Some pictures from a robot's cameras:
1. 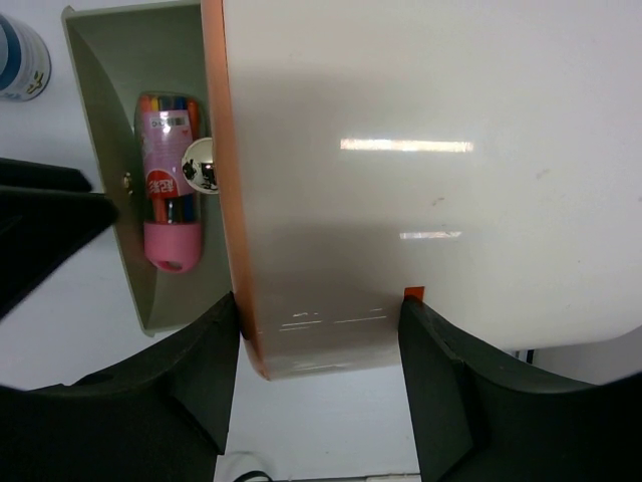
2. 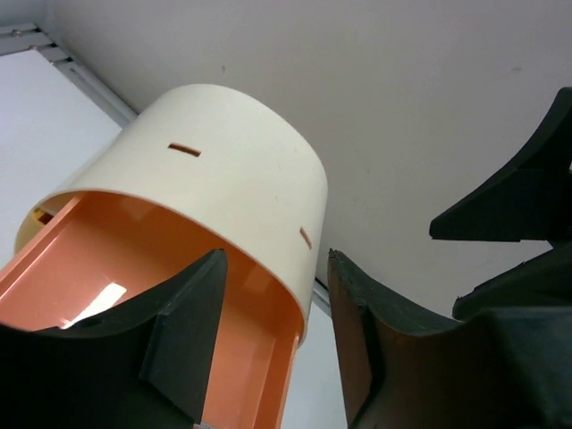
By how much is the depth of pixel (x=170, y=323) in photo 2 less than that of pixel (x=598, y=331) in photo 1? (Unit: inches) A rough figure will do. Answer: 3
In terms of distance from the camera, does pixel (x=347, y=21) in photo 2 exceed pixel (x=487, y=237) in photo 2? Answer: Yep
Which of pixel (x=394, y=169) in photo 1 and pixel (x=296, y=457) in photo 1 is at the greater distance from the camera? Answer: pixel (x=296, y=457) in photo 1
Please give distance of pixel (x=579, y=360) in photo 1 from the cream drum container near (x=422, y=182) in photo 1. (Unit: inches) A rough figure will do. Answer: 16
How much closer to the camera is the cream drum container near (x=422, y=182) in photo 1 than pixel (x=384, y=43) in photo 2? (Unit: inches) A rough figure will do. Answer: 12
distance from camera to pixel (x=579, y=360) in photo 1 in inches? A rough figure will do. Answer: 16
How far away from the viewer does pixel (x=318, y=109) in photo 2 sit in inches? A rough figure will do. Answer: 19
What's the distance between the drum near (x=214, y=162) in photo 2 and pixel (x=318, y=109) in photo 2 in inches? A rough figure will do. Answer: 11
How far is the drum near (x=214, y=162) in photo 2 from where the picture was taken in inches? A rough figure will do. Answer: 10
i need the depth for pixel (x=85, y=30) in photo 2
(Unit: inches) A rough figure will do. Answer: 21
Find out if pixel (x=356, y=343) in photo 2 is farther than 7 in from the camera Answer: Nope
